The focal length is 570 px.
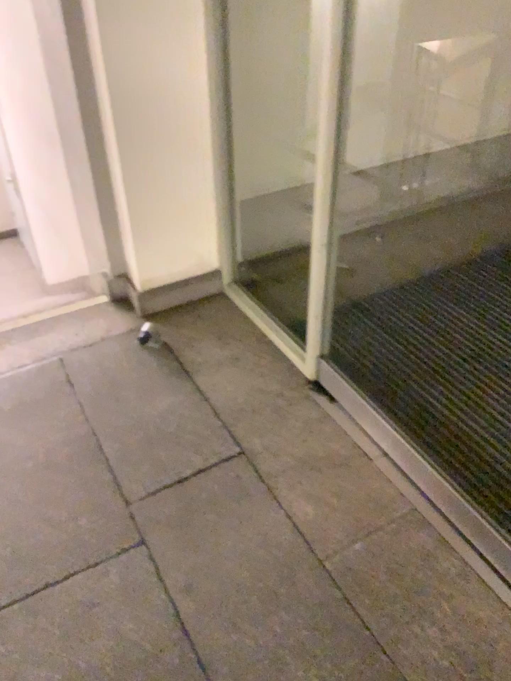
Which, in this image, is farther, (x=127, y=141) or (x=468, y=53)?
(x=468, y=53)

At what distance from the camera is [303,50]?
2.09 m

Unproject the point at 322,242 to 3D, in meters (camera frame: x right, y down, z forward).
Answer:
(0.19, -0.26, 1.63)

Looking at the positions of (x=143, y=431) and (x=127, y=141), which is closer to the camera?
(x=143, y=431)

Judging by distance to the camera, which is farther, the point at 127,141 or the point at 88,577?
the point at 127,141

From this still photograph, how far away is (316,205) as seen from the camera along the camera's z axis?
1534 mm

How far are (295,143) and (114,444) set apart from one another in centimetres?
138

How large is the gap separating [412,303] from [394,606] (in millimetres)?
1307

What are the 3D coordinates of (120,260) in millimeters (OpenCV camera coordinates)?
(-531, -286, 2252)

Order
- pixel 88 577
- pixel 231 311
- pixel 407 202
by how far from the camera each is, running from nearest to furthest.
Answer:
pixel 88 577
pixel 231 311
pixel 407 202

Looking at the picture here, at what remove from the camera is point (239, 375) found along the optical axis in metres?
1.98

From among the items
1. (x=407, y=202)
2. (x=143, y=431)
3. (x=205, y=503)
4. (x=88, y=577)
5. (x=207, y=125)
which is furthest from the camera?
(x=407, y=202)

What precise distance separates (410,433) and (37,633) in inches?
44.7

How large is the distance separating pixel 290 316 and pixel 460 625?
3.95 feet

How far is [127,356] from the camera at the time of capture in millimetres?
2094

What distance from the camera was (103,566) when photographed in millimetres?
1396

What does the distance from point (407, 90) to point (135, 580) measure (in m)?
2.20

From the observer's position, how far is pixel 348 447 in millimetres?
1709

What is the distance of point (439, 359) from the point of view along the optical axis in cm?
205

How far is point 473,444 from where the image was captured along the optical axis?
171 cm

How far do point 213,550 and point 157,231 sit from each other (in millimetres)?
1172

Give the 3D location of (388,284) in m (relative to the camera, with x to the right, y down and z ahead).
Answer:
(0.58, -0.21, 2.45)

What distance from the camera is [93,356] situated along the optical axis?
2102mm
